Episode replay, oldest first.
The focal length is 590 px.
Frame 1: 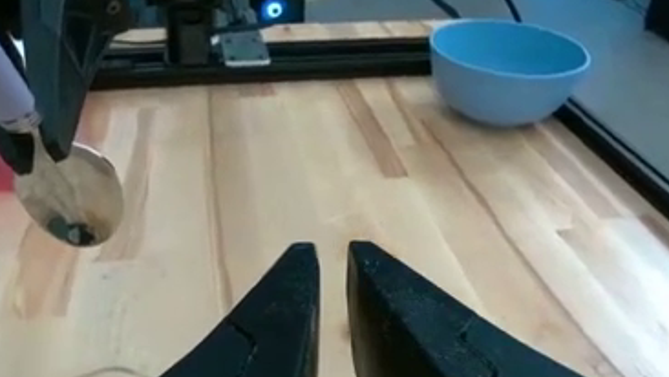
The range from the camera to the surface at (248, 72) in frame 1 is 25.6 inches.
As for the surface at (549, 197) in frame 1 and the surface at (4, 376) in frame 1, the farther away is the surface at (549, 197) in frame 1.
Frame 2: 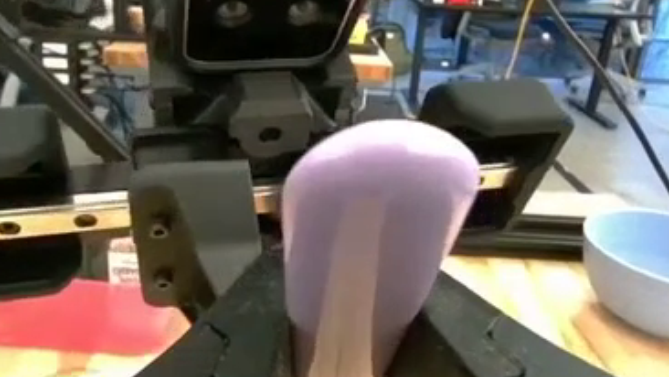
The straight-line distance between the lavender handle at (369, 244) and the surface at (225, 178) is 3.1 inches.
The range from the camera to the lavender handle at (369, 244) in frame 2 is 2.8 inches.
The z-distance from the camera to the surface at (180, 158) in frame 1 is 20.4 inches.
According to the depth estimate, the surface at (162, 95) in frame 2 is 6.3 inches from the camera.
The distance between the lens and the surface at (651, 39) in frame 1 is 133.2 inches.
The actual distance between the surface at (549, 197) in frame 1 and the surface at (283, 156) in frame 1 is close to 8.8 inches.
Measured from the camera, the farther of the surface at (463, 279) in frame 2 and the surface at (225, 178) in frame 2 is the surface at (463, 279) in frame 2.
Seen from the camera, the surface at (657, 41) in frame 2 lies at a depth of 187.5 inches.
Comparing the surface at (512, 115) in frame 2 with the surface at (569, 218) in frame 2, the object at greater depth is the surface at (569, 218) in frame 2.
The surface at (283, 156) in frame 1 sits 20.9 inches from the camera.
